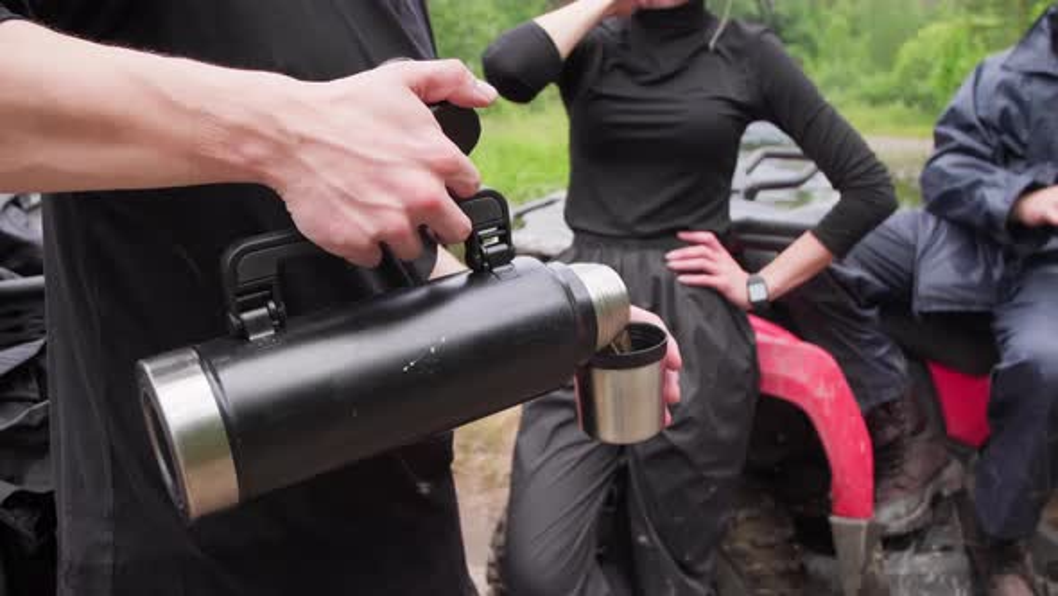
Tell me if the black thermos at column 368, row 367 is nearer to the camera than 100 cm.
yes

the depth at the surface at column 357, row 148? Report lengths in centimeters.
around 69.4 cm

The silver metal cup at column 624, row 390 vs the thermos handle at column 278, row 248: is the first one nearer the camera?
no

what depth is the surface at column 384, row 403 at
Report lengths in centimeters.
around 73.0 cm

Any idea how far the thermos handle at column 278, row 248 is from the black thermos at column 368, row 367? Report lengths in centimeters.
around 8.2 cm

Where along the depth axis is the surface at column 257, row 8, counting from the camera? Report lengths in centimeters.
around 79.0 cm

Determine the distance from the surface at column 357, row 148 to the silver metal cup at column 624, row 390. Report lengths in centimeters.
around 32.8 cm

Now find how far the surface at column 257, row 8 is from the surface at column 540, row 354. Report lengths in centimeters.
around 26.9 cm

